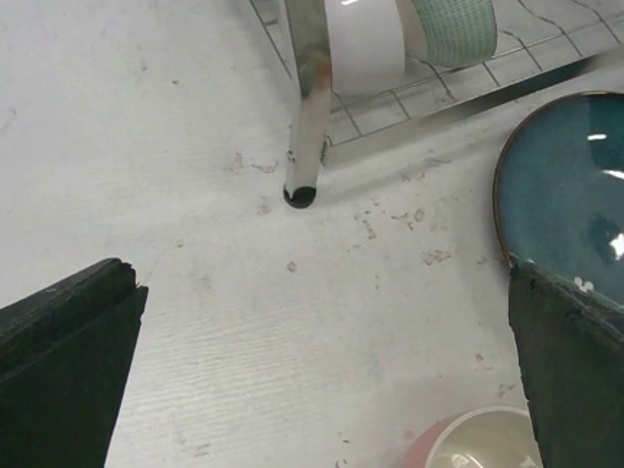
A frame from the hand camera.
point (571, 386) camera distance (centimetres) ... 10.6
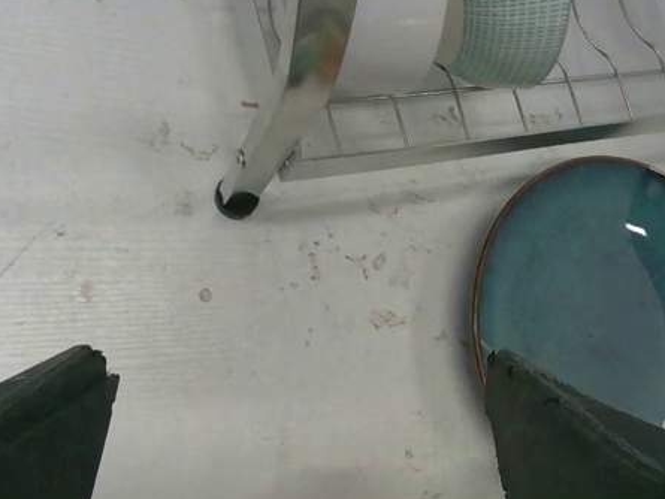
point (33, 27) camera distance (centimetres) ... 33.1
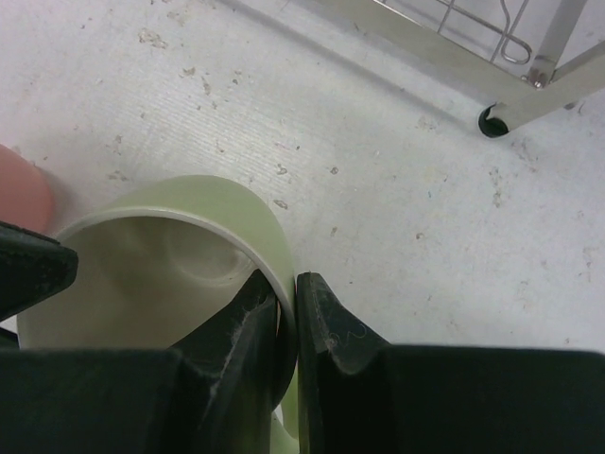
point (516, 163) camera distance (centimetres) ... 30.4
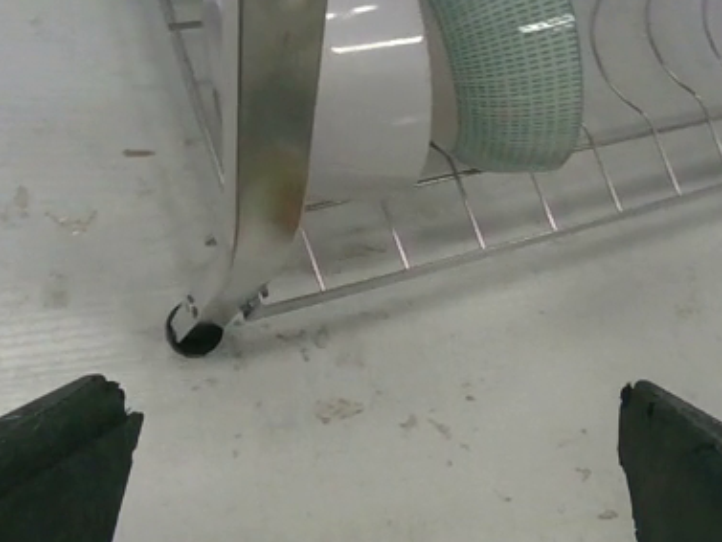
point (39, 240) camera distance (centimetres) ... 33.9
